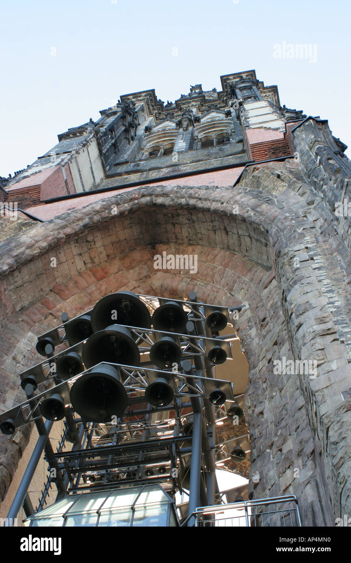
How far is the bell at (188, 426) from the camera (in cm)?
840.6
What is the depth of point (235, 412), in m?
8.680
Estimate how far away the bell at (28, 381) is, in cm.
739.1
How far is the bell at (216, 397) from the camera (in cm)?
700.8
